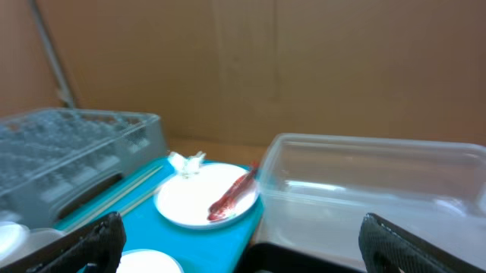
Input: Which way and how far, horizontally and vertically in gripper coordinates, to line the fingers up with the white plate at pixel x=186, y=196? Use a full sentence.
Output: The sideways and vertical offset from the gripper's axis to the white plate at pixel x=186, y=196 is 10.5 centimeters left and 22.9 centimeters down.
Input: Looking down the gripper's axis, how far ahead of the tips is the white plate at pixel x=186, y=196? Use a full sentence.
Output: Ignoring sideways offset, the white plate at pixel x=186, y=196 is ahead of the fingertips along the gripper's axis by 30.4 centimeters.
